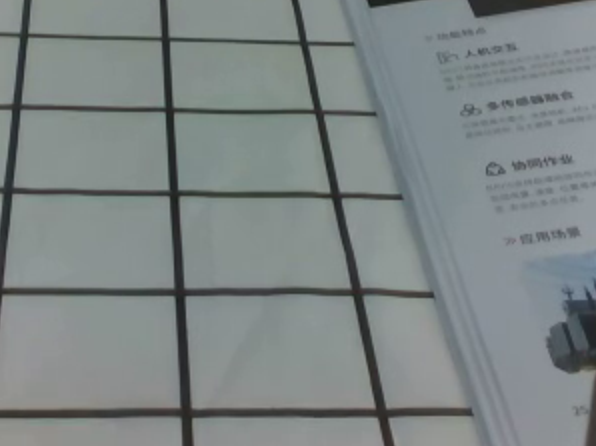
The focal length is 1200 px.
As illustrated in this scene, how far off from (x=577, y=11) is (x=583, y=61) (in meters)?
0.029

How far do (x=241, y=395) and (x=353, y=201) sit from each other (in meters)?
0.082

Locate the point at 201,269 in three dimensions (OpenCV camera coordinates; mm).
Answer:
(-27, 13, 339)

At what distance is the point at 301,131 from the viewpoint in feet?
1.270

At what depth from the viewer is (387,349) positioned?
324 millimetres

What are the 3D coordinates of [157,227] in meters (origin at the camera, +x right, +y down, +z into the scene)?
(-0.041, 0.001, 0.350)

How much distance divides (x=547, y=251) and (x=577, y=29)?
0.353ft

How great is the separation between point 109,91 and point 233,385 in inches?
4.98

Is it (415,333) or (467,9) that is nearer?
(415,333)

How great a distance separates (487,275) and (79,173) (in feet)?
0.406

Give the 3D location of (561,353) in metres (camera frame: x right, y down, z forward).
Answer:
(0.068, 0.033, 0.324)

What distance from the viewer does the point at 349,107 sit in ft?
1.302

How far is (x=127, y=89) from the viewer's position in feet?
1.294

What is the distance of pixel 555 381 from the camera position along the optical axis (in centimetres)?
31.8

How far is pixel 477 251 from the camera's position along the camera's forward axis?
1.149ft

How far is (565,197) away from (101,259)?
138mm

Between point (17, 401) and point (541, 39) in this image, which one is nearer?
point (17, 401)

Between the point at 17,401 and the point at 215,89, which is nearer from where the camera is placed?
the point at 17,401

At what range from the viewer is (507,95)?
0.398m

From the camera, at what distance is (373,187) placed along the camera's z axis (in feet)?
1.213

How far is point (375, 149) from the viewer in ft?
1.255
